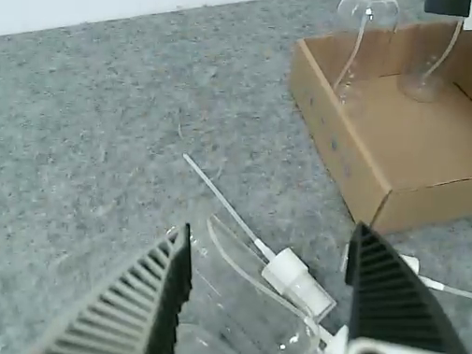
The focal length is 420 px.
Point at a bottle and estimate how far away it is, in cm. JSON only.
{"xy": [367, 14], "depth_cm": 31.9}
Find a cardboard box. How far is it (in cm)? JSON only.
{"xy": [411, 163], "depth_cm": 35.6}
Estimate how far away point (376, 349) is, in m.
0.080
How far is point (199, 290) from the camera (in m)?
0.275
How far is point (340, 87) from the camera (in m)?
0.394
